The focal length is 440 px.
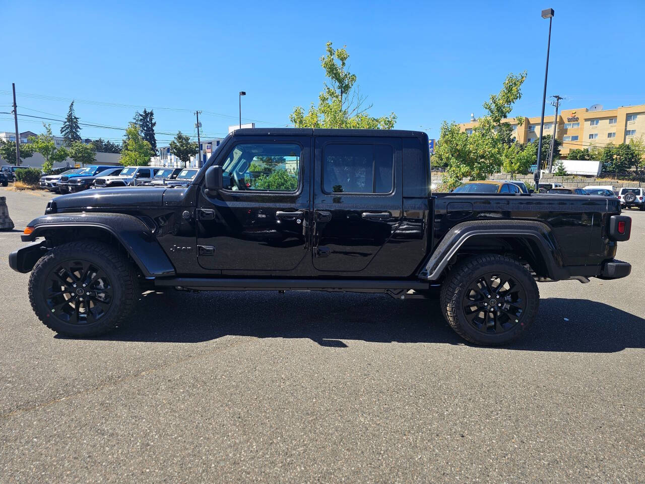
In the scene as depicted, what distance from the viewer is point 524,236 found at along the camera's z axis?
392cm

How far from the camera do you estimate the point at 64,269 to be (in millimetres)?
4016

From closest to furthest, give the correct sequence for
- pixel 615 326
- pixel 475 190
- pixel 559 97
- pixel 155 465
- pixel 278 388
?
pixel 155 465 < pixel 278 388 < pixel 615 326 < pixel 475 190 < pixel 559 97

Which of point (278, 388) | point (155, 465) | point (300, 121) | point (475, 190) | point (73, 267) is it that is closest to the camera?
point (155, 465)

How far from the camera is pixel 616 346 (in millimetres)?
4168

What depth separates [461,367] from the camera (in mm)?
3631

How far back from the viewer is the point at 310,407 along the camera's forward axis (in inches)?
115

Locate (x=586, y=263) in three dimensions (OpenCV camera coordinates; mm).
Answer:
(2481, 206, 4121)

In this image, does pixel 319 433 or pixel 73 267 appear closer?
pixel 319 433

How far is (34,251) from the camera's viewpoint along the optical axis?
4.25m

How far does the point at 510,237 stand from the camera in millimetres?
4035

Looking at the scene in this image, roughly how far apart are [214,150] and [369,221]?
162cm

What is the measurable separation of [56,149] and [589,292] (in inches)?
2178

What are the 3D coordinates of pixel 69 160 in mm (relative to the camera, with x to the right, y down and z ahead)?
(-44020, -14264, 76312)

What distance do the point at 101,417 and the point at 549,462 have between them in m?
2.66

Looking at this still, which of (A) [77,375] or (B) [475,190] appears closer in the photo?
(A) [77,375]

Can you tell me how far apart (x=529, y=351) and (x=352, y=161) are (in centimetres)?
240

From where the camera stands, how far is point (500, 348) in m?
4.09

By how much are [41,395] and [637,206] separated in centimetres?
3575

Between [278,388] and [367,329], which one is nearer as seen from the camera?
[278,388]

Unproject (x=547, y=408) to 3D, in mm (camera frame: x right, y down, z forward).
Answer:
(1536, 1131, 2984)

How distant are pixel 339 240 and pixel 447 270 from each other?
3.62 ft

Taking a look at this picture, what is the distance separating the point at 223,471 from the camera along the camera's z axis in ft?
7.47
